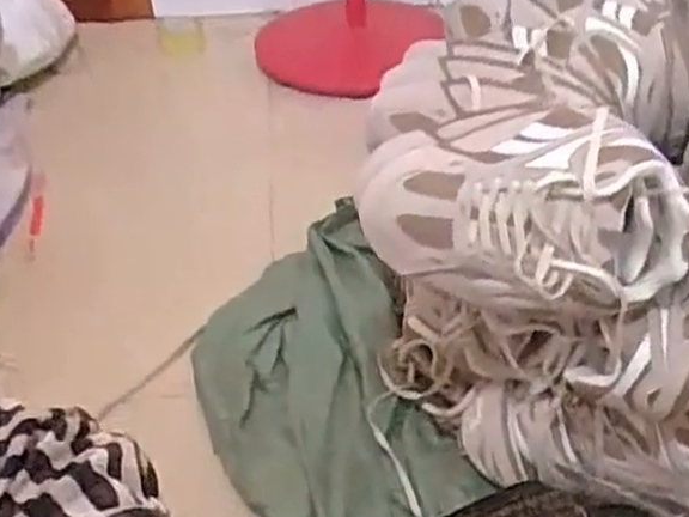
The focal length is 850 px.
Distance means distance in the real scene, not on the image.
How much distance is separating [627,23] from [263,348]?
24.59 inches

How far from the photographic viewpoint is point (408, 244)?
2.413ft

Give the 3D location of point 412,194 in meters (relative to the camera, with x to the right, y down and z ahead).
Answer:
(0.058, -0.054, 0.708)

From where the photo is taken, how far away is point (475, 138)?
0.734 metres

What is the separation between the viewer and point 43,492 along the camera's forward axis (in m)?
0.304

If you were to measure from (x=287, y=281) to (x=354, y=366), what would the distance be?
0.180 metres

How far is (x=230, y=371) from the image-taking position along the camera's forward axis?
1.188 metres

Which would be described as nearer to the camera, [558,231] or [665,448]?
[558,231]

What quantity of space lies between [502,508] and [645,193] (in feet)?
0.979

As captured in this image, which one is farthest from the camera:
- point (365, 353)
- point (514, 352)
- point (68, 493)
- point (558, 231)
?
point (365, 353)

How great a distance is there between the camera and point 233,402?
1.152 metres

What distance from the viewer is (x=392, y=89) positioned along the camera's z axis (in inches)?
32.37

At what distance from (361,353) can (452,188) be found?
1.582 feet

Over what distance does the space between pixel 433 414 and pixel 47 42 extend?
161.8 cm

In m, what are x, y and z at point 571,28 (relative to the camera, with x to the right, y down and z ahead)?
(0.210, -0.213, 0.759)

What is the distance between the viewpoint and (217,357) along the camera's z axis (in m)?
1.218

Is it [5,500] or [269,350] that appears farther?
[269,350]

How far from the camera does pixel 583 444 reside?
2.678 feet

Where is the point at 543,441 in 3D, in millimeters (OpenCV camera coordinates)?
(201, 183, 836)

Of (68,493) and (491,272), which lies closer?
(68,493)

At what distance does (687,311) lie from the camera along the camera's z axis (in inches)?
26.70

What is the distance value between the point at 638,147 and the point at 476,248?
152mm

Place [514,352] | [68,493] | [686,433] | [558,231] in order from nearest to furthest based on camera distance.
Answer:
[68,493], [558,231], [686,433], [514,352]
